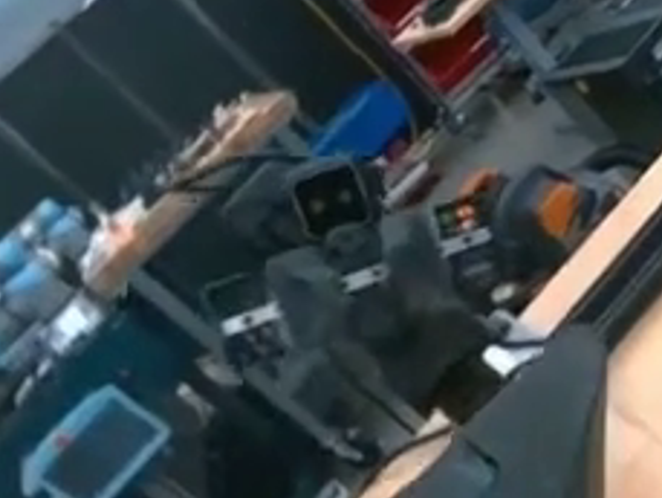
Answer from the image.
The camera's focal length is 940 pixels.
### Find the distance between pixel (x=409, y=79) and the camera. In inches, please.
176.0 in

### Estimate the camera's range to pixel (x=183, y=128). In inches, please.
185.2 in

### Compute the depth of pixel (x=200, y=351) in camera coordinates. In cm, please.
296.2 cm

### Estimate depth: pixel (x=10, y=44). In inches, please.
185.5 in

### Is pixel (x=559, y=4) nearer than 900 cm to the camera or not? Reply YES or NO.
YES

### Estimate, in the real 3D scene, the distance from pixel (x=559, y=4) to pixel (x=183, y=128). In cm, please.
189.3 cm

